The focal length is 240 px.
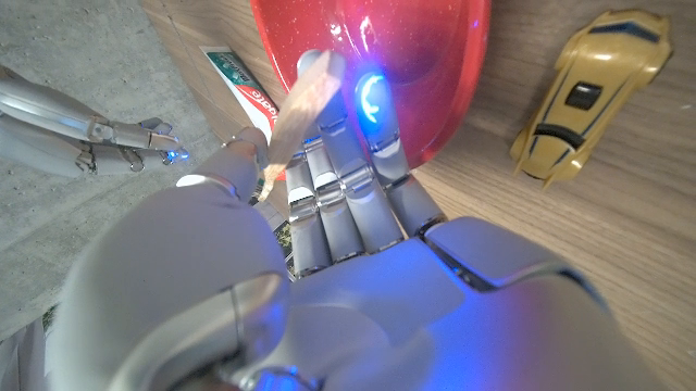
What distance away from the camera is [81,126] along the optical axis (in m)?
0.213

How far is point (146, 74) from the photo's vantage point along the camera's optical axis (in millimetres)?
694

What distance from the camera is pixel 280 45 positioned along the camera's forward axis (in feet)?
0.547

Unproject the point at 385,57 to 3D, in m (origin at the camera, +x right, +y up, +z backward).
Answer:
(0.030, 0.093, -0.171)

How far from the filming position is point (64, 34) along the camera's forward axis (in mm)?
567

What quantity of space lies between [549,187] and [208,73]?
619 millimetres

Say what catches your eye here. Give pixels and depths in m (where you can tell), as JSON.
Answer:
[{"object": "pale handle", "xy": [299, 103]}, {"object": "bowl", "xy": [436, 75], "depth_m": 0.147}]

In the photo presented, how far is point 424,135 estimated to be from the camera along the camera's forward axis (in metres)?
0.134

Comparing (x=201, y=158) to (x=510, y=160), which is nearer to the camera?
(x=510, y=160)

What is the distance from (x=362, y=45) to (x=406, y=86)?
0.139 feet

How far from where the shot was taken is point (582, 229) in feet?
0.481

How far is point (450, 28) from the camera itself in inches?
5.17

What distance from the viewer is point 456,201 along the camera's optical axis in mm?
208

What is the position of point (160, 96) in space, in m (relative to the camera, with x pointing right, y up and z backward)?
(-0.552, 0.293, -0.738)

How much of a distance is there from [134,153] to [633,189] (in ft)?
1.389

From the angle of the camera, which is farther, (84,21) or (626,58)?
(84,21)

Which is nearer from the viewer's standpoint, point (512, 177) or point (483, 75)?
point (483, 75)

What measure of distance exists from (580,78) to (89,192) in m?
1.062
